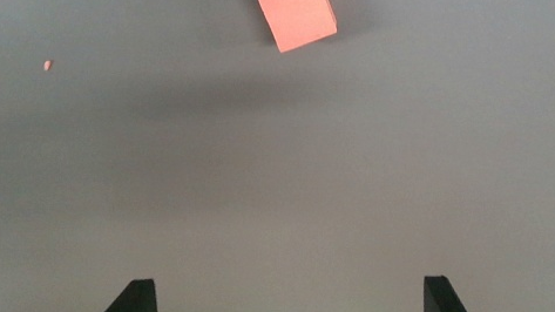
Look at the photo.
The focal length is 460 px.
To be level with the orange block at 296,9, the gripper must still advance 30 cm.
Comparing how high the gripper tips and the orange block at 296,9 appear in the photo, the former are lower.
